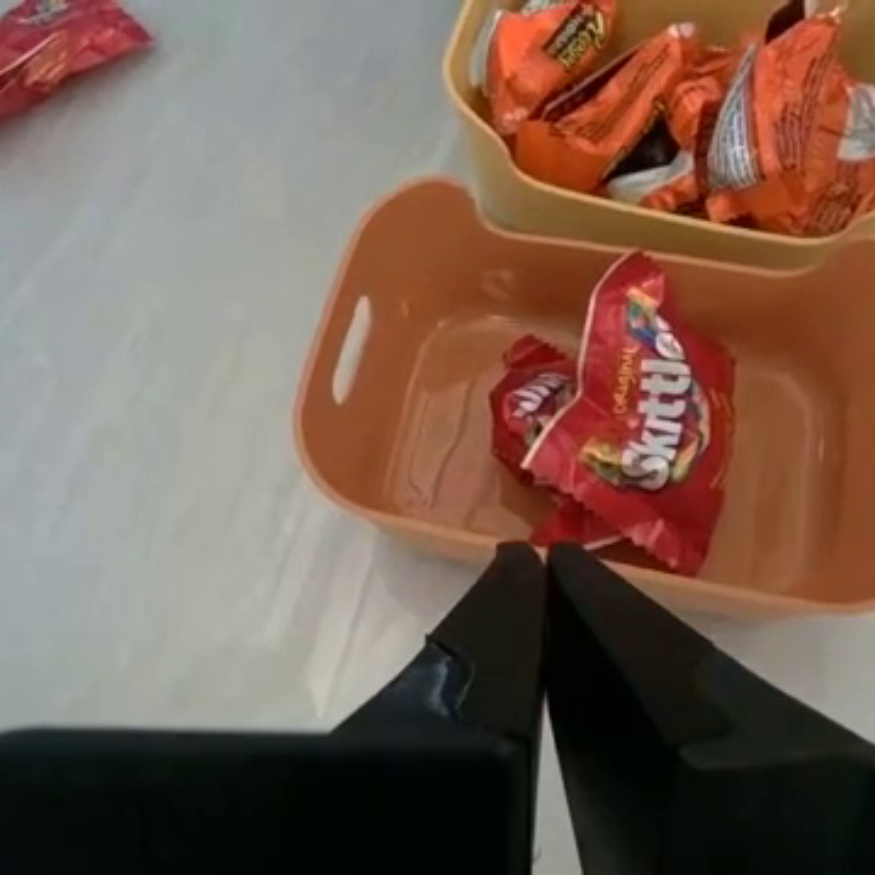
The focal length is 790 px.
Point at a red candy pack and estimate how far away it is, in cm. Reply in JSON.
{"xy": [628, 450], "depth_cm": 20.6}
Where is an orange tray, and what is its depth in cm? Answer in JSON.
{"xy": [839, 331], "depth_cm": 22.5}
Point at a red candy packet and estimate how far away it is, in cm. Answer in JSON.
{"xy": [61, 35], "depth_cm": 32.9}
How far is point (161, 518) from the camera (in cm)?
25.3
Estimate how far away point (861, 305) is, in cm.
21.4
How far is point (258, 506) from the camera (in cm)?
25.2
